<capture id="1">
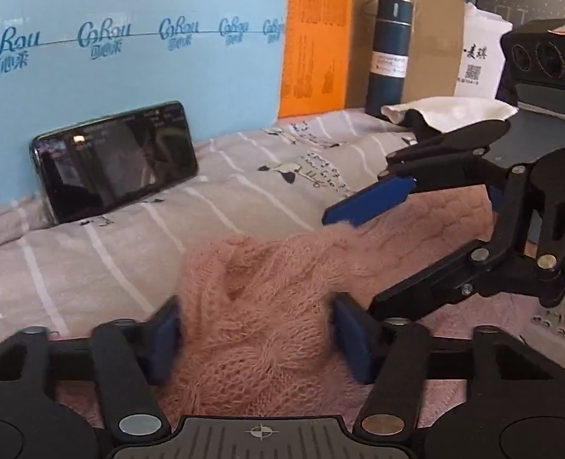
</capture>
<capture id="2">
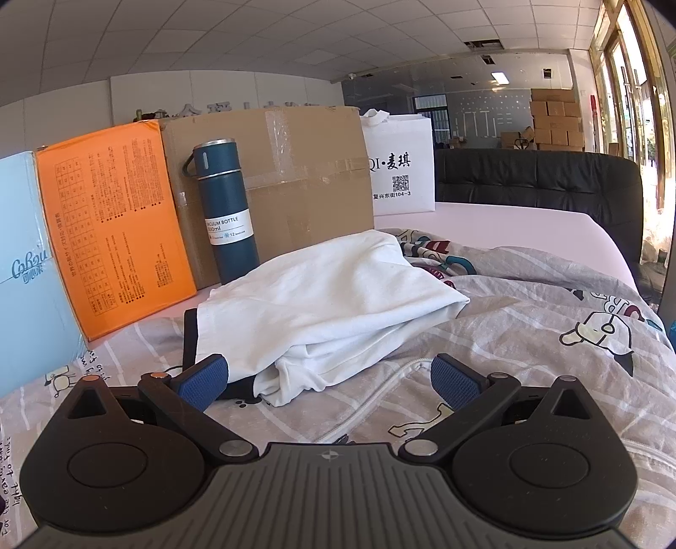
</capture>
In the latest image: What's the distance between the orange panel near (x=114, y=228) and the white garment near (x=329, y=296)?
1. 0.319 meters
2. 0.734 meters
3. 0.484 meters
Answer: 1. 0.319 meters
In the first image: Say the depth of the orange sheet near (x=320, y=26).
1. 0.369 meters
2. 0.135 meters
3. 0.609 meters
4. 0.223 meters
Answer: 3. 0.609 meters
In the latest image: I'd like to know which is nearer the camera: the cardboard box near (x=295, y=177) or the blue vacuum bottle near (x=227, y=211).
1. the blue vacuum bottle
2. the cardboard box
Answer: 1. the blue vacuum bottle
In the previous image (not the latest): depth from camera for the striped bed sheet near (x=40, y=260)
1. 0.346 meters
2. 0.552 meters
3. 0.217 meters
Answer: 3. 0.217 meters
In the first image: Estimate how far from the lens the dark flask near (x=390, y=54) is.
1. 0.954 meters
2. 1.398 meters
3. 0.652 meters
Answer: 3. 0.652 meters
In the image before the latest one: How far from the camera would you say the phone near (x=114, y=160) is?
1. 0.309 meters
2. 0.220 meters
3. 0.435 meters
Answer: 1. 0.309 meters
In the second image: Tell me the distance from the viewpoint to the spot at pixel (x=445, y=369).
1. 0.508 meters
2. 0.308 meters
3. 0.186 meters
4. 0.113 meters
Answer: 4. 0.113 meters
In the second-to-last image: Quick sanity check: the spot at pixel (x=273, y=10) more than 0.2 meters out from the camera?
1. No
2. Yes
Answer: 2. Yes
